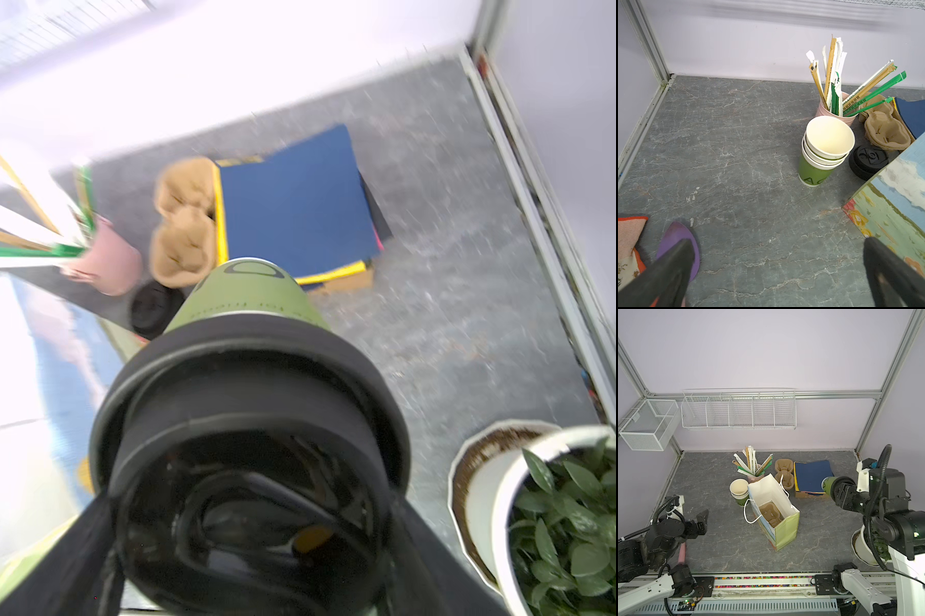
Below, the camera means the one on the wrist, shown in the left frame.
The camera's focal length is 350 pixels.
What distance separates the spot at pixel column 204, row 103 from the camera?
62.7 centimeters
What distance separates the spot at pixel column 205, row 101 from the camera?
62.4 centimeters
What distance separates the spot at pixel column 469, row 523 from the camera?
39.3 centimeters
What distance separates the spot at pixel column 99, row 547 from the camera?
6.6 centimeters
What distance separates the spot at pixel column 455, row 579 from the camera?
6.8 centimeters
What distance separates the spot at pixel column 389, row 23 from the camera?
58.2 centimeters
